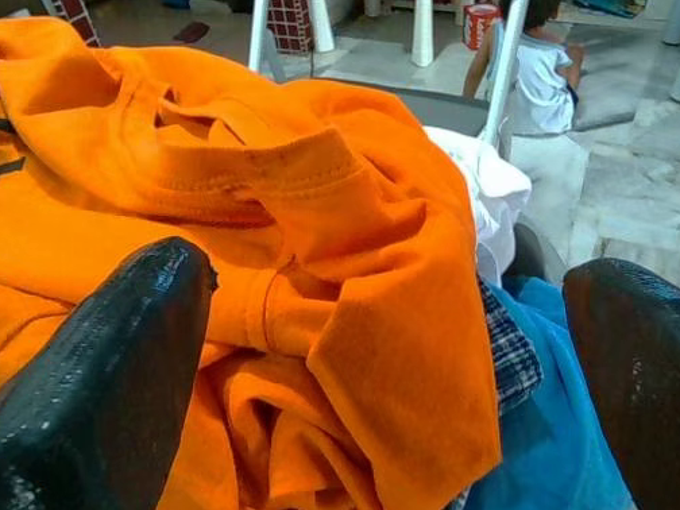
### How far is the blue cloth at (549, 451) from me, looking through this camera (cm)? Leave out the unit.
21.9

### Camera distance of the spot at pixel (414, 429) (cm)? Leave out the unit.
13.8

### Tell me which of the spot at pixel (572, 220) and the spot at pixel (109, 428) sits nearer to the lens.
spot at pixel (109, 428)

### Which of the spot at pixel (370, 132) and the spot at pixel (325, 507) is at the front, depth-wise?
spot at pixel (325, 507)

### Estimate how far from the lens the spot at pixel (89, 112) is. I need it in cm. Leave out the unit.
24.4

